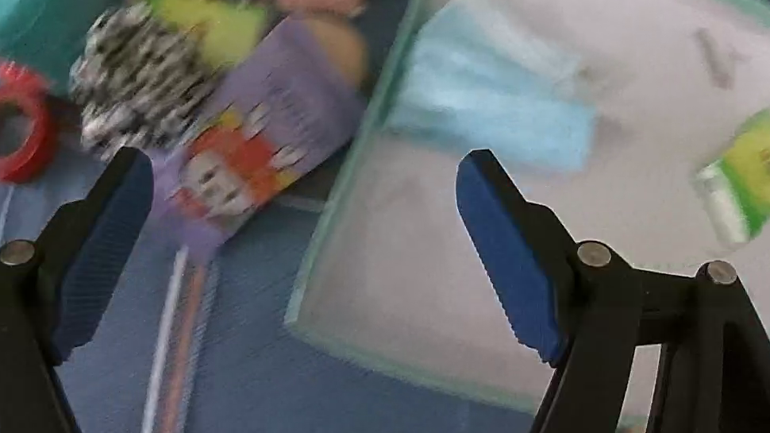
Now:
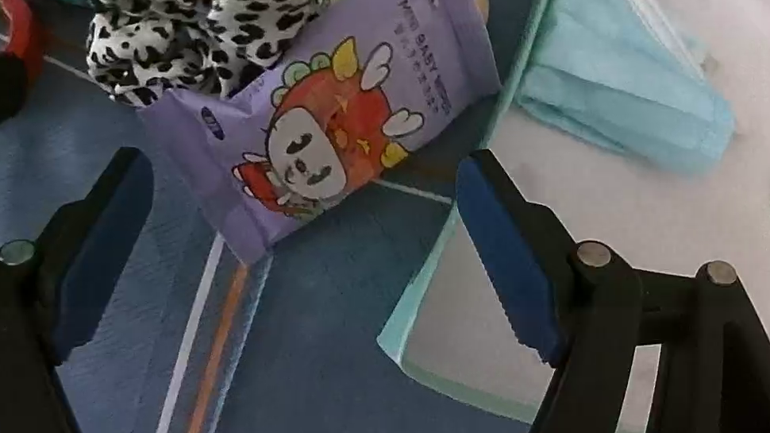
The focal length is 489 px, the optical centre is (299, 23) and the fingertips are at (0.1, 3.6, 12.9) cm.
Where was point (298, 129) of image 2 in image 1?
[204, 166]
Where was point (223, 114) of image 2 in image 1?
[158, 161]
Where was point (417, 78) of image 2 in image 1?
[292, 124]
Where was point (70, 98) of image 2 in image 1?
[78, 163]
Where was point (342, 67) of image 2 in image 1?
[229, 123]
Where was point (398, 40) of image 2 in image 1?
[272, 100]
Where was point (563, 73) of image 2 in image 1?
[421, 105]
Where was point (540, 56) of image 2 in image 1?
[400, 95]
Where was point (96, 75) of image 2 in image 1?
[91, 145]
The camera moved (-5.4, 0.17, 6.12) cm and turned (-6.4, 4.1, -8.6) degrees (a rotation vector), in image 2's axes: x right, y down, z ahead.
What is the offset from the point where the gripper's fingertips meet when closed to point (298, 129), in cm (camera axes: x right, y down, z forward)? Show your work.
In image 1: (204, 166)
Lens distortion: small
Corrected for the turn = (204, 166) rotated by (6.4, -4.1, 8.6) degrees = (154, 92)
Parallax in x = 154 - 298 = -144 px
Pixels from centre = 154 - 299 = -145 px
Depth = (focal length × move right - pixels from centre × move ahead) / parallax = (489 × (-5.4) - (-145) × 6.12) / (-144) = (-2640.6 - (-887.4)) / (-144) = -1753.2 / (-144) = 12.2 cm
Right of the camera = (x - centre x) × depth / focal length = (298 - 299) × 12.2 / 489 = 0.0 cm
Down from the camera = (y - centre y) × depth / focal length = (129 - 23) × 12.2 / 489 = 2.6 cm
From the fingertips = (right, down, depth) - fingertips = (0.0, 2.6, 12.2) - (0.1, 3.6, 12.9) = (-0.1, -1.0, -0.7) cm
Between the fingers? maybe
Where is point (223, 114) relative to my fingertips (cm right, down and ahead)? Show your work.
In image 1: (158, 161)
Lens distortion: too large to triangulate
Depth ≈ 11.3 cm
Right of the camera = (x - centre x) × depth / focal length = (223 - 299) × 11.3 / 489 = -1.8 cm
Down from the camera = (y - centre y) × depth / focal length = (114 - 23) × 11.3 / 489 = 2.1 cm
From the fingertips = (right, down, depth) - fingertips = (-1.8, 2.1, 11.3) - (0.1, 3.6, 12.9) = (-1.9, -1.5, -1.6) cm
Between the fingers? no
